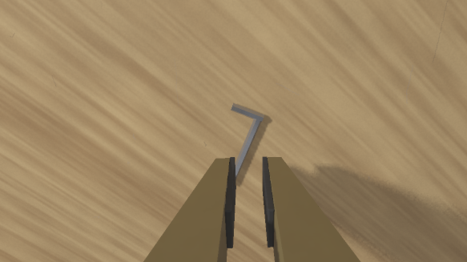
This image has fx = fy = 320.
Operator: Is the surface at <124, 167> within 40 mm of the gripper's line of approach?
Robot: no
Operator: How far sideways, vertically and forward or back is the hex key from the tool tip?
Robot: 1 mm to the right, 10 mm up and 17 mm forward
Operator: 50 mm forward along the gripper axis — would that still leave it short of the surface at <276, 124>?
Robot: no
